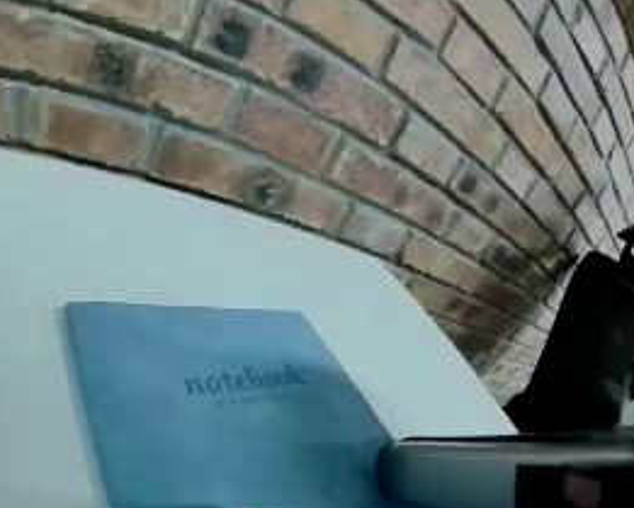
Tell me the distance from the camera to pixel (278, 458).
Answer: Roughly 12.4 centimeters
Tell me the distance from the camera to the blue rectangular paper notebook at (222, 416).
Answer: Roughly 12.4 centimeters
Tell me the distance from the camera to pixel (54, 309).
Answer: Roughly 13.6 centimeters
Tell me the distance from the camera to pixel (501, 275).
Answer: Roughly 72.3 centimeters
